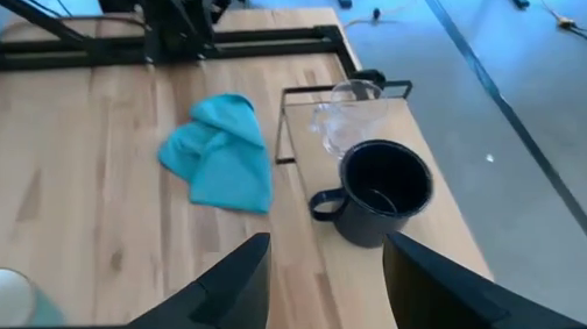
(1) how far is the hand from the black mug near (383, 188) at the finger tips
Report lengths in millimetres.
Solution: approx. 372 mm
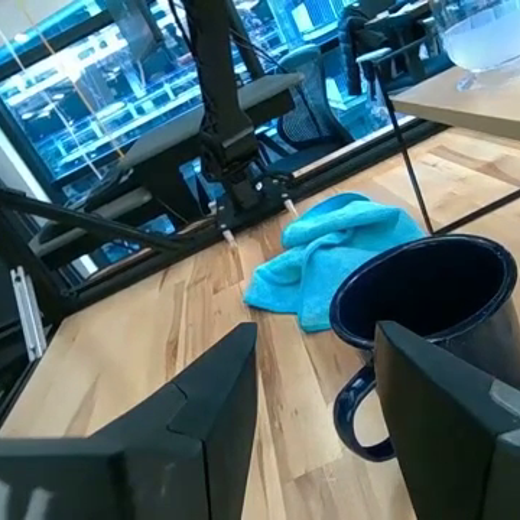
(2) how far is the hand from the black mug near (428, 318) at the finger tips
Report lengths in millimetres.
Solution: approx. 223 mm
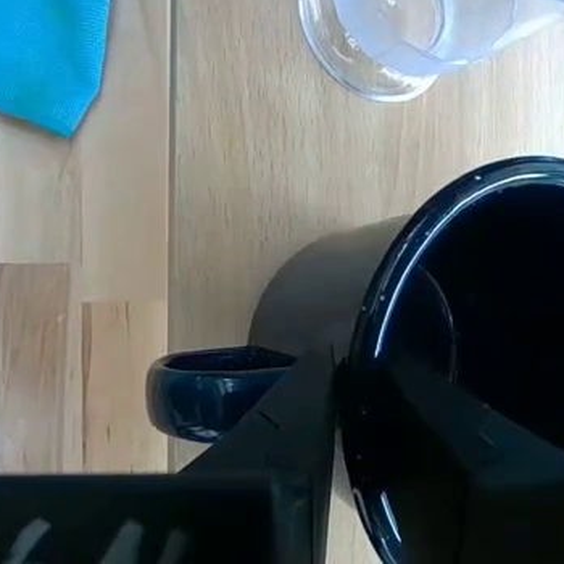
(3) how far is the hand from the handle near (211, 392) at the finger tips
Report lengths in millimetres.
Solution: approx. 31 mm
